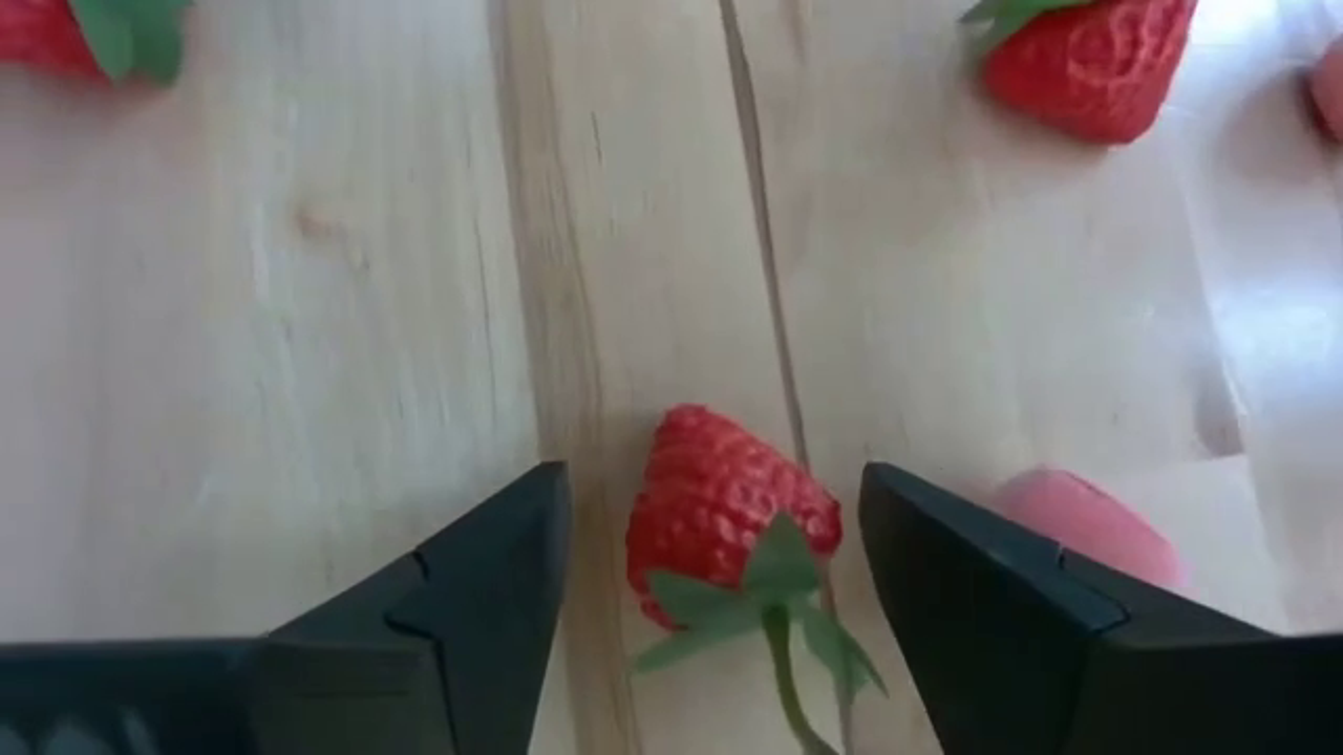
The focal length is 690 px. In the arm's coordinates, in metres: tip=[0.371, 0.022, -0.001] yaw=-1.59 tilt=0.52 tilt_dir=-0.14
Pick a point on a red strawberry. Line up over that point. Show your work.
Red strawberry: at (720, 481)
Spot straight below the gripper: (734, 495)
Gap right in the picture ≈ -0.004 m
Gap up in the picture ≈ 0.002 m
Picture right, in the arm's axes = (cos(yaw), sin(yaw)) = (cos(-1.59), sin(-1.59)) = (-0.019, -1.000)
Picture up, in the arm's axes = (-sin(yaw), cos(yaw)) = (1.000, -0.019)
Move = gap right × picture right + gap up × picture up = -0.004 × (-0.019, -1.000) + 0.002 × (1.000, -0.019) = (0.002, 0.004) m
New position = tip + move = (0.371, 0.022) + (0.002, 0.004) = (0.373, 0.026) m
Distance to move = √(0.002² + 0.004²) = 0.004 m
Lined up before the move (within 0.02 m)? 0.004 < 0.02, so yes
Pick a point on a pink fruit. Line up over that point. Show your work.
Pink fruit: at (1052, 502)
Spot straight below the gripper: (734, 495)
Gap right in the picture ≈ 0.052 m
Gap up in the picture ≈ -0.001 m
Picture right, in the arm's axes = (cos(yaw), sin(yaw)) = (cos(-1.59), sin(-1.59)) = (-0.019, -1.000)
Picture up, in the arm's axes = (-sin(yaw), cos(yaw)) = (1.000, -0.019)
Move = gap right × picture right + gap up × picture up = 0.052 × (-0.019, -1.000) + (-0.001) × (1.000, -0.019) = (-0.002, -0.052) m
New position = tip + move = (0.371, 0.022) + (-0.002, -0.052) = (0.369, -0.030) m
Distance to move = √((-0.002)² + (-0.052)²) = 0.052 m
Lined up before the move (within 0.02 m)? 0.052 ≥ 0.02, so no
